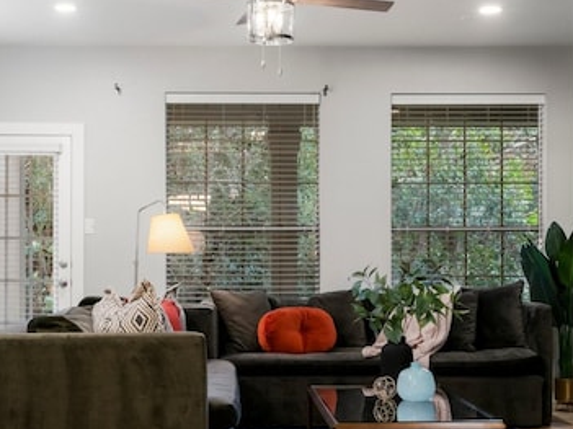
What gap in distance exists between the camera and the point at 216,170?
6.84 meters

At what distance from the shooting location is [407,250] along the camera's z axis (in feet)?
22.4

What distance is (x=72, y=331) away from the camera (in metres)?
3.59

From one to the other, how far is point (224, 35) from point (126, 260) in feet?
5.95

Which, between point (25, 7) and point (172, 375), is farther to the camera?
point (25, 7)

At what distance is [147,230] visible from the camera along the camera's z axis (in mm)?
6779

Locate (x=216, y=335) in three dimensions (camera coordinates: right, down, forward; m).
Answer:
(-0.46, 0.78, 5.78)

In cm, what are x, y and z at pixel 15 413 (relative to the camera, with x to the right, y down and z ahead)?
(-99, 73, 327)

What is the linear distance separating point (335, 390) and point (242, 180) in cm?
259

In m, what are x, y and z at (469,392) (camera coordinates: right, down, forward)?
(1.13, 1.10, 5.45)

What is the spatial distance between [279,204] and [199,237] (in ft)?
2.15

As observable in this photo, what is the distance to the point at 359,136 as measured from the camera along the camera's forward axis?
6801 mm

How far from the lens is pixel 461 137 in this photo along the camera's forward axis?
6877mm

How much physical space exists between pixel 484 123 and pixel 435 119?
1.25 ft

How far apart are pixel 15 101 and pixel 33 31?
65 cm

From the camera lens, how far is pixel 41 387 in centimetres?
327

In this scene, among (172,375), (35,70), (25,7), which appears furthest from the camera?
(35,70)

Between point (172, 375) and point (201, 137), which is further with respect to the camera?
point (201, 137)

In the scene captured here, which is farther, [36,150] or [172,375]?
[36,150]

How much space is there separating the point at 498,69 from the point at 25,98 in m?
3.58

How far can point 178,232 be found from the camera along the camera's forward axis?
19.9 feet

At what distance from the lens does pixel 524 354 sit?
555 centimetres

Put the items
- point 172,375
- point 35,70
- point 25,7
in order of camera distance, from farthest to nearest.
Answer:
point 35,70 > point 25,7 > point 172,375
